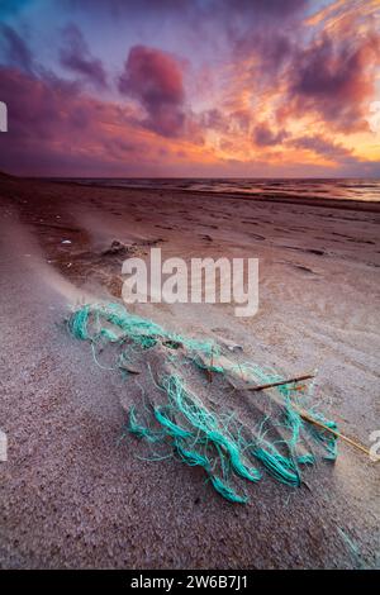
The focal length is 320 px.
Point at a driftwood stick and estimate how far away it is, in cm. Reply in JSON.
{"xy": [331, 431], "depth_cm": 65.0}
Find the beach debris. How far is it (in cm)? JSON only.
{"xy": [207, 401], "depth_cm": 70.1}
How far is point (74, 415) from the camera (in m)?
0.67
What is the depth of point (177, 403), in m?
0.68
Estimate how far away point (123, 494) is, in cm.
54.5
